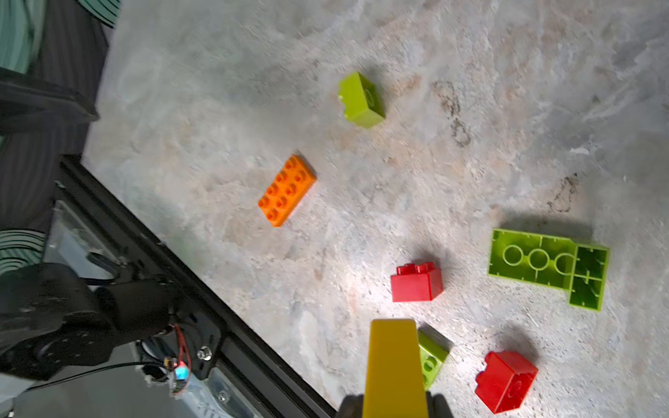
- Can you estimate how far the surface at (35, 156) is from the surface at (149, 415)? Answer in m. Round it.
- About 0.40 m.
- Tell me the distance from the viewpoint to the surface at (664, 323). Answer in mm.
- 173 mm from the camera.
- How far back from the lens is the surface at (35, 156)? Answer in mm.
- 579 mm from the camera.
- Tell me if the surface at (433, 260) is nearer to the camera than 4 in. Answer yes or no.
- no
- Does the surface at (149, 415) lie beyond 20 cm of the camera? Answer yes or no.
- yes
